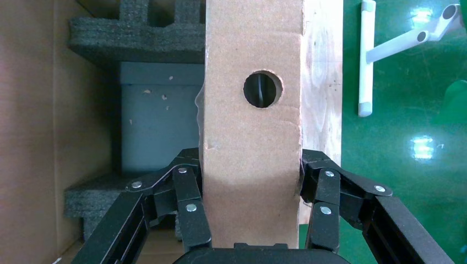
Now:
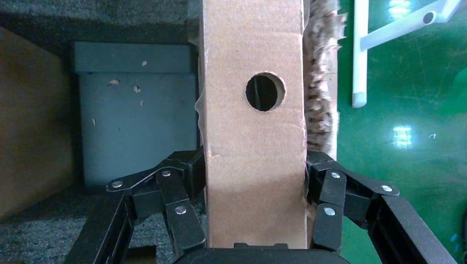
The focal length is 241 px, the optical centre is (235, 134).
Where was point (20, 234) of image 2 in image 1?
[82, 198]
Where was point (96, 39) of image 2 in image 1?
[136, 60]
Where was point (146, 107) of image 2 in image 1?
[170, 111]
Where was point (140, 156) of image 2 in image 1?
[164, 149]
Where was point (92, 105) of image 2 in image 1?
[130, 109]
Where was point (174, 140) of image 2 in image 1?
[191, 138]
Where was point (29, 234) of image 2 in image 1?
[88, 198]
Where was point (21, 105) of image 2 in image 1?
[83, 108]
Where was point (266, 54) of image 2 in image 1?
moved
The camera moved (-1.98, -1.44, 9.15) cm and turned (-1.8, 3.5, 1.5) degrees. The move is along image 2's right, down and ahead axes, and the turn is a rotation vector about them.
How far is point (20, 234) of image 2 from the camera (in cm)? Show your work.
In image 1: (82, 198)
Lens distortion: small
Without the rotation = (82, 198) rotated by (1.8, -3.5, -1.5) degrees = (64, 197)
Parallax in x = 64 - 20 = 44 px
Pixels from centre = 64 - 235 = -171 px
Depth = (focal length × move right - pixels from centre × move ahead) / parallax = (241 × (-1.98) - (-171) × 9.15) / 44 = (-477.18 - (-1564.65)) / 44 = 1087.47 / 44 = 24.7 cm
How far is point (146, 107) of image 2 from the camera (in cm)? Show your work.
In image 1: (170, 111)
Lens distortion: small
Without the rotation = (170, 111) rotated by (1.8, -3.5, -1.5) degrees = (153, 105)
Parallax in x = 153 - 146 = 7 px, too small to triangulate
Estimated depth ≈ 35.7 cm
